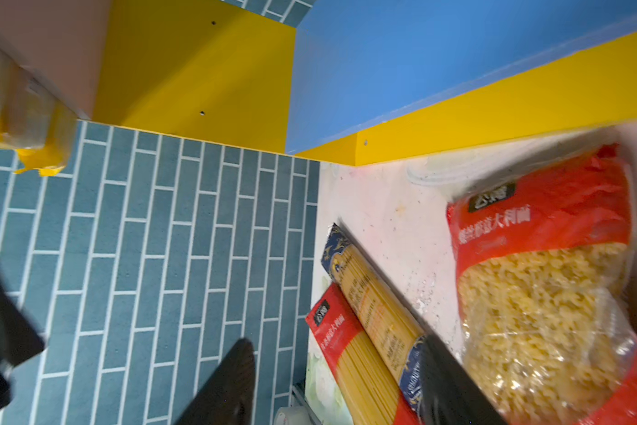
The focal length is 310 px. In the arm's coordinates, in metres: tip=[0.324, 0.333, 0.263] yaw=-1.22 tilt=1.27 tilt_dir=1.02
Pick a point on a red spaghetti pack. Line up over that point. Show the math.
Red spaghetti pack: at (380, 411)
Where the gripper would land: (622, 328)
Error right in the image ~ -0.287 m
Error up in the image ~ -0.103 m
Image right, in the arm's axes = (cos(yaw), sin(yaw)) = (cos(-1.22), sin(-1.22)) = (0.344, -0.939)
Image up, in the arm's axes = (-sin(yaw), cos(yaw)) = (0.939, 0.344)
Move = error right * image right + error up * image up = -0.287 * (0.344, -0.939) + (-0.103) * (0.939, 0.344) = (-0.195, 0.234) m
Target = tip + move = (0.324, 0.333) + (-0.195, 0.234) = (0.129, 0.567) m
Distance to move = sqrt((-0.195)**2 + 0.234**2) = 0.305 m
Lined up before moving (within 0.02 m)? 0.305 >= 0.02, so no
